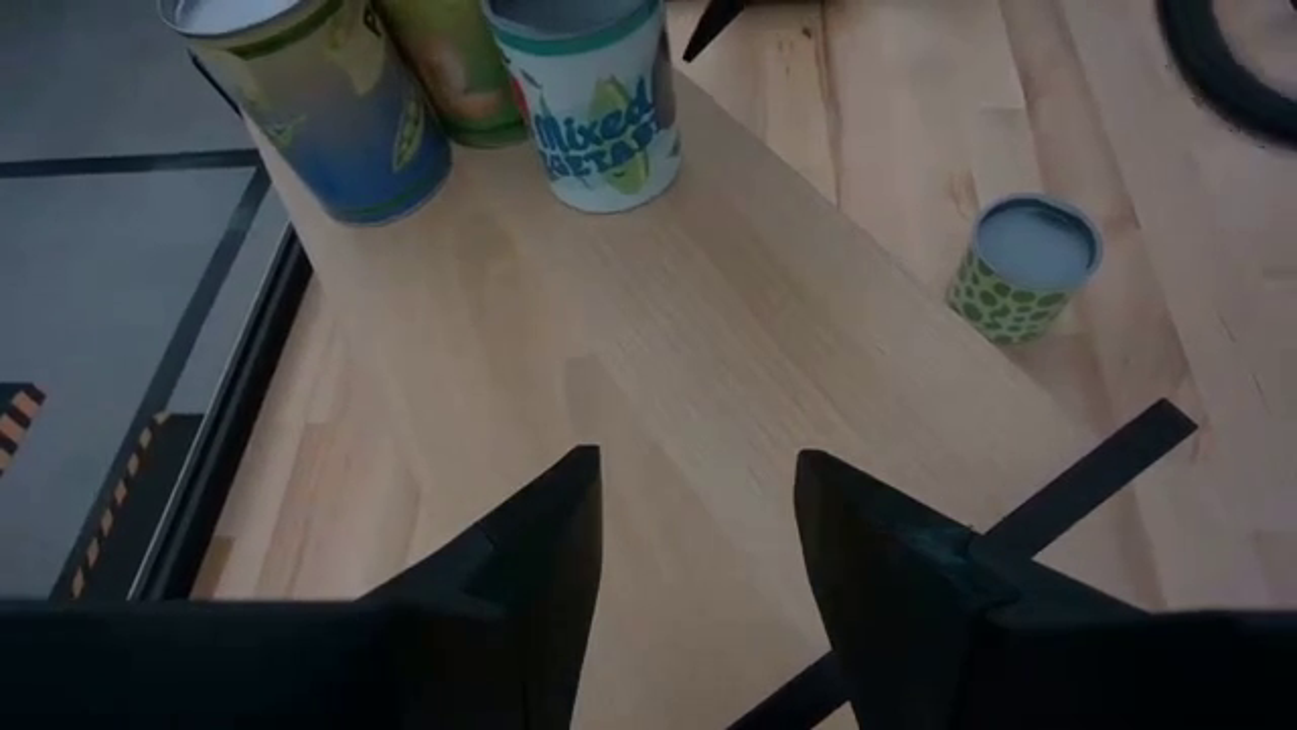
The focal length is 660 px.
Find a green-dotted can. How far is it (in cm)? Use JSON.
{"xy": [1034, 256], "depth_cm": 35.2}
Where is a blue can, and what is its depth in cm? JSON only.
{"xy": [298, 57], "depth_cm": 22.9}
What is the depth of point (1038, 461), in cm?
20.8
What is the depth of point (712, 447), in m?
0.23
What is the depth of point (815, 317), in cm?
24.4
